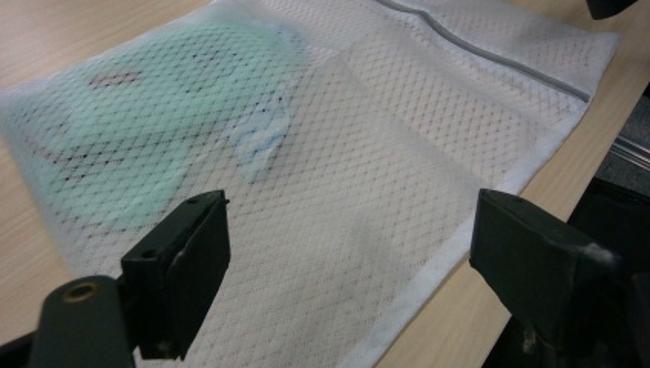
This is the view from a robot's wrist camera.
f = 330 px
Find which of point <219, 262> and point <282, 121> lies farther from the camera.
point <282, 121>
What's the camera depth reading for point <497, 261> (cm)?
8.6
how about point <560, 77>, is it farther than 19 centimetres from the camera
yes
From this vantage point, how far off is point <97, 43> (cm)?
27.3
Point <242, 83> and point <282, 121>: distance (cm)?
3.8
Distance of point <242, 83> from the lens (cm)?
22.1
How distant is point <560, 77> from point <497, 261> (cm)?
23.6
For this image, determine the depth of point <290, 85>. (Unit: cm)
23.2
